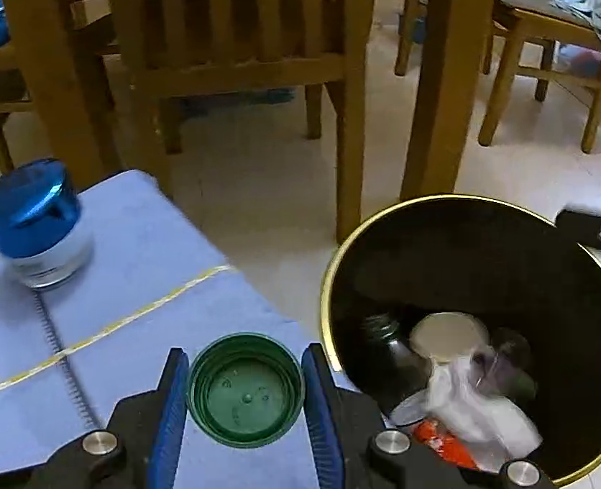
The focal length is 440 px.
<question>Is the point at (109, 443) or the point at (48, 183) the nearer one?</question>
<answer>point at (109, 443)</answer>
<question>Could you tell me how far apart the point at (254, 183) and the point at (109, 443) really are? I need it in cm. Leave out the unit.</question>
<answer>104.3</answer>
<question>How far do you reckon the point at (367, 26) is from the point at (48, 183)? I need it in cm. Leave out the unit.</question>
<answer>57.4</answer>
